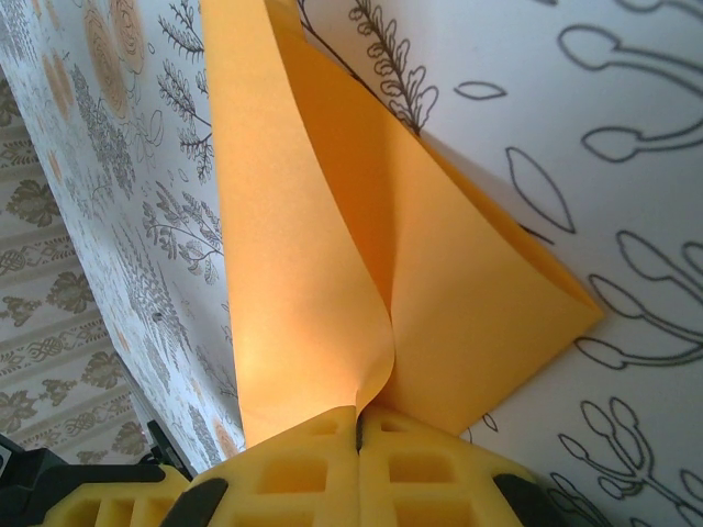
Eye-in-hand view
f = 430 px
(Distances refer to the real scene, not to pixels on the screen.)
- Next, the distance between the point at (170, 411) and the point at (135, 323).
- Around 84 millimetres
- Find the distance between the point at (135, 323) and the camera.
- Around 358 millimetres
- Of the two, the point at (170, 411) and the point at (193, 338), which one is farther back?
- The point at (170, 411)
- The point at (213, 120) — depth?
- Around 86 millimetres
